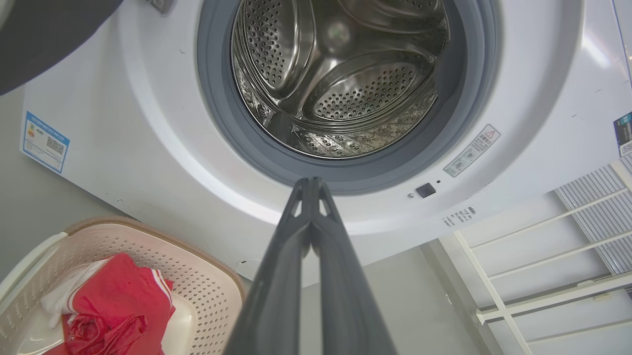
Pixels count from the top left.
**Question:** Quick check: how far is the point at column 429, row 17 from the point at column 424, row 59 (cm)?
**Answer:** Approximately 10.5 centimetres.

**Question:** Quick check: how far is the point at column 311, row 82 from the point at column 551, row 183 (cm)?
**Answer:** Approximately 56.3 centimetres.

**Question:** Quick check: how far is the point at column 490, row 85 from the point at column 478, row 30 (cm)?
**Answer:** Approximately 6.7 centimetres.

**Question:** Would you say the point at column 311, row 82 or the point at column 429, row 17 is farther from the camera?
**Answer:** The more distant is the point at column 311, row 82.

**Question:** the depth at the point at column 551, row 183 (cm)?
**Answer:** About 31.8 centimetres from the camera.

